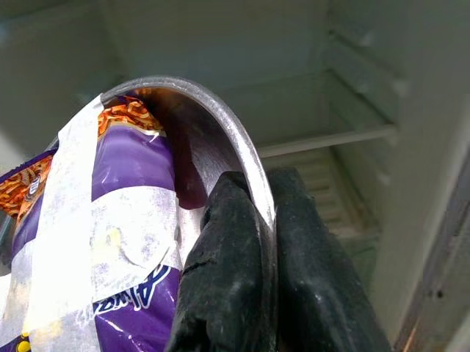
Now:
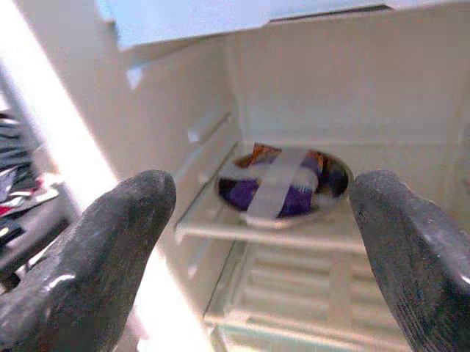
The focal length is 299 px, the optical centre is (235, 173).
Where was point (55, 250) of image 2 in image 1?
on the gripper
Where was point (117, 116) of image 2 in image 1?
out of view
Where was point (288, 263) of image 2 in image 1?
hidden
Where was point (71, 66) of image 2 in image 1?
out of view
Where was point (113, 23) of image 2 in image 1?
out of view
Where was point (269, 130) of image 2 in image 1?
hidden
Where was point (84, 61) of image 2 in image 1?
out of view
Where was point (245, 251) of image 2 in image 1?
hidden
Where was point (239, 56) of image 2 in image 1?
[115, 18]
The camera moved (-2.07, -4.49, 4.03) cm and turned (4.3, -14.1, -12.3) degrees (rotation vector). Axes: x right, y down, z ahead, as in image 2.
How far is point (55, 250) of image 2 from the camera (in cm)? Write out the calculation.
Same point in image 1: it moves with the camera, so can't triangulate
Depth ≈ 6.0 cm
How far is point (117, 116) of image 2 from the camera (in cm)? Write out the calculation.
Same point in image 1: out of view, so can't triangulate
Depth ≈ 24.0 cm
